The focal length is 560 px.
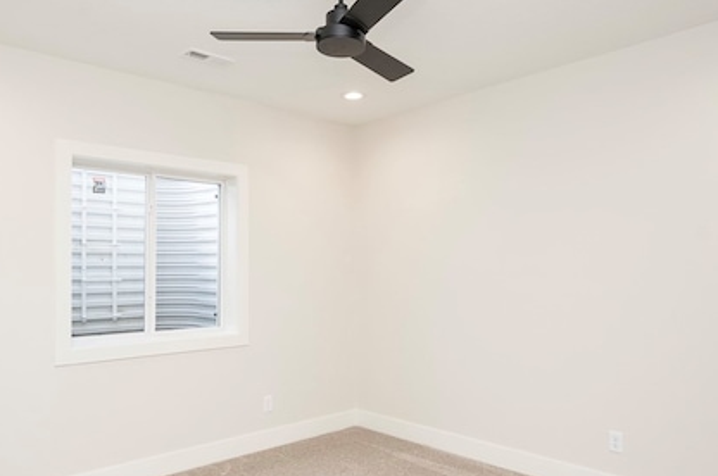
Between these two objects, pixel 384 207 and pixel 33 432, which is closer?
pixel 33 432

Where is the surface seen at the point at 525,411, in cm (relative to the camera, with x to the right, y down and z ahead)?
(112, 118, 379)

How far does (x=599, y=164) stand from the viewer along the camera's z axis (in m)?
3.56

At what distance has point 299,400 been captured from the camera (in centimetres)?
448

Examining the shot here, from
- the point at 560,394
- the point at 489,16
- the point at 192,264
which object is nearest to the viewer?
the point at 489,16

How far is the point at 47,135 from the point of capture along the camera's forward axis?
129 inches

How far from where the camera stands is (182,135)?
389cm

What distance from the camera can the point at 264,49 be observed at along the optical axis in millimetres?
3283

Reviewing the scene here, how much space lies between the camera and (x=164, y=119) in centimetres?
380

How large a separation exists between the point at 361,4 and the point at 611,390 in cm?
266

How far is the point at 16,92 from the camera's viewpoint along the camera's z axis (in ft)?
10.4

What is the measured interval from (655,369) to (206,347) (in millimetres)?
2869

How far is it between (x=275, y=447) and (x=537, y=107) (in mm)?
3113

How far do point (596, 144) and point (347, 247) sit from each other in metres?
2.18

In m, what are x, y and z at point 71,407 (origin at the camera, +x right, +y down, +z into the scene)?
(-1.76, 1.04, 3.24)

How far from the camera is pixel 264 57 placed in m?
3.40

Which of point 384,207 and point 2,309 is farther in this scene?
point 384,207

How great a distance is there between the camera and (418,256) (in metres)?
4.53

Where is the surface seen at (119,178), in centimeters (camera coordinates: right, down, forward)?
(-168, -41, 385)

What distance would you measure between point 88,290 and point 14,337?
0.74m

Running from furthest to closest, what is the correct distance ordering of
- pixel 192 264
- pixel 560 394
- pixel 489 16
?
pixel 192 264
pixel 560 394
pixel 489 16

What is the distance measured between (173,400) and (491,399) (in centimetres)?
224

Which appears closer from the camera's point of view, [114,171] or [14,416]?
[14,416]
